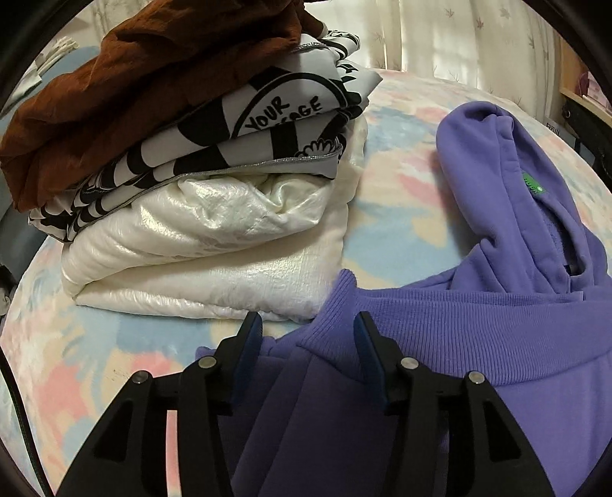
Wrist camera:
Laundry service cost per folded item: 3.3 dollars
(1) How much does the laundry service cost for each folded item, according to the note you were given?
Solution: The laundry service costs 3.3 dollars per folded item.
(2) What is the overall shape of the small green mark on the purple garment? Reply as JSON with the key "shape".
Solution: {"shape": "oval"}
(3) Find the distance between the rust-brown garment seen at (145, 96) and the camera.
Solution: About 0.060 m.
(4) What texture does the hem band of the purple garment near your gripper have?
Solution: Ribbed, with fine parallel lines
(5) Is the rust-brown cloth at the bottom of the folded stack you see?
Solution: No, the rust-brown cloth is on top of the stack.
